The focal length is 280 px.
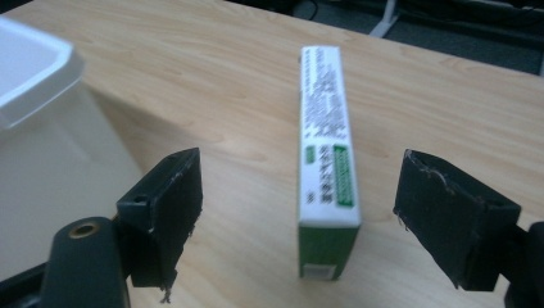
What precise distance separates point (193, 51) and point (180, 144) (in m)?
0.17

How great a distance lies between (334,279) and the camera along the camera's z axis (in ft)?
0.62

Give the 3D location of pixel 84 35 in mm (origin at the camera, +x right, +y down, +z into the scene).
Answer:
(-290, -183, 428)

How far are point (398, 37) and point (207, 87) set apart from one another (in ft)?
4.89

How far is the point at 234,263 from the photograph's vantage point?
0.20 meters

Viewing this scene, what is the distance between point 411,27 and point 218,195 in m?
1.72

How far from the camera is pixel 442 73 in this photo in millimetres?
325

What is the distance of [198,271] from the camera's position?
0.20m

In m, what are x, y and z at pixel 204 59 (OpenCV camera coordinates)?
(-0.088, -0.124, 0.367)

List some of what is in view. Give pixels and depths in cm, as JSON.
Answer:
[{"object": "green-and-white box", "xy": [326, 167], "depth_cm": 13.8}]

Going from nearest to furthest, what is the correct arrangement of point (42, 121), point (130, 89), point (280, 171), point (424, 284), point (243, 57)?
point (42, 121)
point (424, 284)
point (280, 171)
point (130, 89)
point (243, 57)

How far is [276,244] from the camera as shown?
0.21m

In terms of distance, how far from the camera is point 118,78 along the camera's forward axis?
352mm

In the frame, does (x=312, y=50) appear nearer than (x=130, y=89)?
Yes

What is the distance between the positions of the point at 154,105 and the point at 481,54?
1.65m

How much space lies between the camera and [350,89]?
1.037 feet

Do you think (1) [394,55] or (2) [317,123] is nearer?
(2) [317,123]

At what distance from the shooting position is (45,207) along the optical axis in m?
0.17
